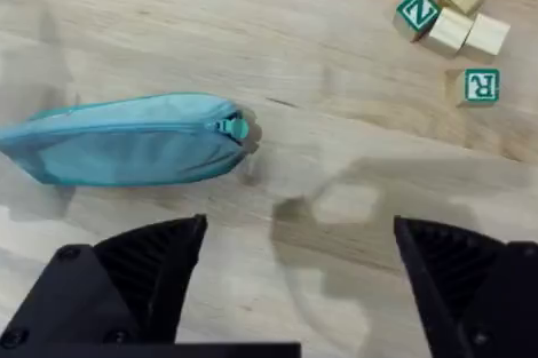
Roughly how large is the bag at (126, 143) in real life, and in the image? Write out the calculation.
True size ≈ 21.8 cm
Edge pixels: (5, 155), (249, 131)
Size in pixels = √((249 - 5)² + (155 - 131)²) = 245 px
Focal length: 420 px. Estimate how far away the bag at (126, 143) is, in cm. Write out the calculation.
Distance = focal length × true size / size in pixels = 420 × 21.8 / 245 = 37.4 cm
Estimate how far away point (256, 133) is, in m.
0.42
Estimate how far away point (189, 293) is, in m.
0.43
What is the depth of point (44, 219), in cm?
45.0
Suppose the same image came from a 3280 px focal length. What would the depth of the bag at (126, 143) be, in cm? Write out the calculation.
Distance = focal length × true size / size in pixels = 3280 × 21.8 / 245 = 291.9 cm
